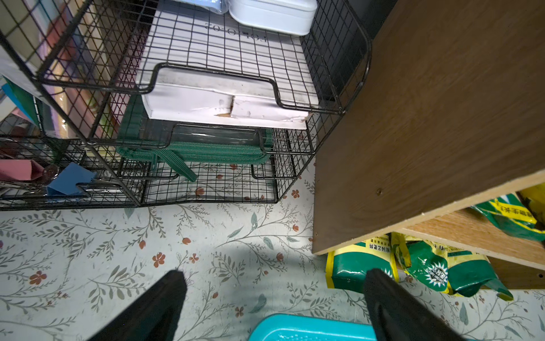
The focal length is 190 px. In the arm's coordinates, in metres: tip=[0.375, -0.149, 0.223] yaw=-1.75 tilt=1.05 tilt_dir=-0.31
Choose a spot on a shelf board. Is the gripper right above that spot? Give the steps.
Shelf board: pixel (462, 229)
Spot straight below the gripper: (239, 292)
Gap right in the picture ≈ 0.211 m
Gap up in the picture ≈ 0.047 m
Picture right, in the arm's axes = (cos(yaw), sin(yaw)) = (cos(-1.75), sin(-1.75)) = (-0.178, -0.984)
Picture up, in the arm's axes = (-sin(yaw), cos(yaw)) = (0.984, -0.178)
Move = gap right × picture right + gap up × picture up = 0.211 × (-0.178, -0.984) + 0.047 × (0.984, -0.178) = (0.009, -0.216) m
New position = tip + move = (0.375, -0.149) + (0.009, -0.216) = (0.384, -0.365) m
Distance to move = √(0.009² + (-0.216)²) = 0.216 m
Lined up (within 0.02 m)? 0.216 ≥ 0.02, so no
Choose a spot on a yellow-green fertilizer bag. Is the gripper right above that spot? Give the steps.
Yellow-green fertilizer bag: pixel (350, 261)
Spot straight below the gripper: (239, 292)
Gap right in the picture ≈ 0.163 m
Gap up in the picture ≈ 0.038 m
Picture right, in the arm's axes = (cos(yaw), sin(yaw)) = (cos(-1.75), sin(-1.75)) = (-0.178, -0.984)
Picture up, in the arm's axes = (-sin(yaw), cos(yaw)) = (0.984, -0.178)
Move = gap right × picture right + gap up × picture up = 0.163 × (-0.178, -0.984) + 0.038 × (0.984, -0.178) = (0.008, -0.167) m
New position = tip + move = (0.375, -0.149) + (0.008, -0.167) = (0.383, -0.316) m
Distance to move = √(0.008² + (-0.167)²) = 0.167 m
Lined up (within 0.02 m)? 0.167 ≥ 0.02, so no
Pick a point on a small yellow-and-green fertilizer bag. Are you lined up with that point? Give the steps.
Small yellow-and-green fertilizer bag: pixel (421, 255)
Spot straight below the gripper: (239, 292)
Gap right in the picture ≈ 0.260 m
Gap up in the picture ≈ 0.043 m
Picture right, in the arm's axes = (cos(yaw), sin(yaw)) = (cos(-1.75), sin(-1.75)) = (-0.178, -0.984)
Picture up, in the arm's axes = (-sin(yaw), cos(yaw)) = (0.984, -0.178)
Move = gap right × picture right + gap up × picture up = 0.260 × (-0.178, -0.984) + 0.043 × (0.984, -0.178) = (-0.004, -0.263) m
New position = tip + move = (0.375, -0.149) + (-0.004, -0.263) = (0.371, -0.412) m
Distance to move = √((-0.004)² + (-0.263)²) = 0.263 m
Lined up (within 0.02 m)? 0.263 ≥ 0.02, so no
